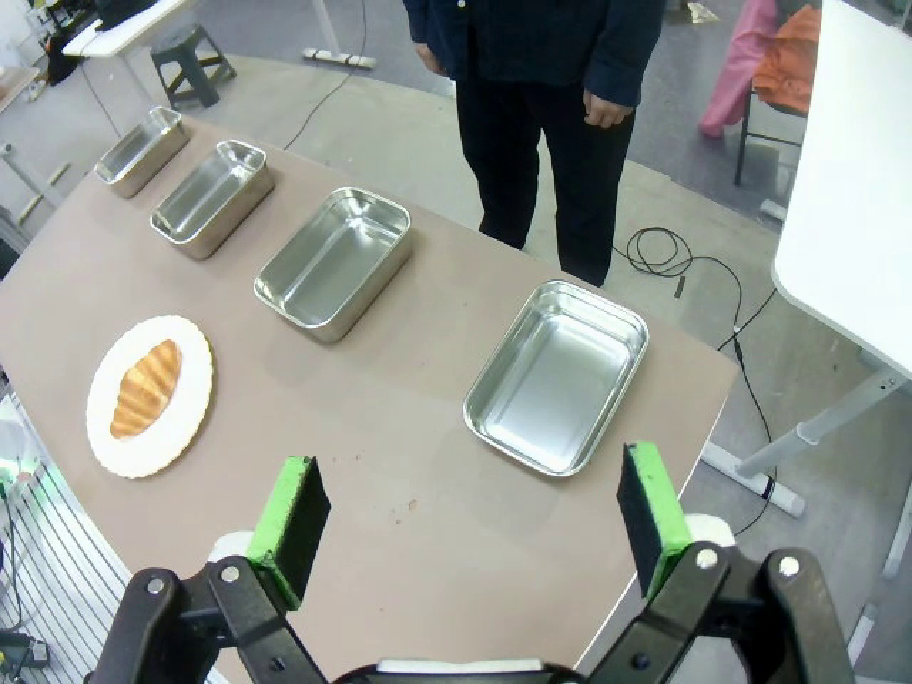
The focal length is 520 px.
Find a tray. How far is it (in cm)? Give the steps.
Position in the image: (556, 375)
Edge pixels: (497, 345), (616, 408)
Size in the image = √((616 − 497)² + (408 − 345)²) = 135 px
Actual size ≈ 13.4 cm
Depth = focal length × actual size / size in the image = 520 × 13.4 / 135 = 51.6 cm
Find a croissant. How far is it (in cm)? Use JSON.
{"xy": [147, 389], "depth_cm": 55.3}
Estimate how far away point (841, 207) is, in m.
0.59
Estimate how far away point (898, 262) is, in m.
0.54
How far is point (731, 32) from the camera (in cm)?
214.8
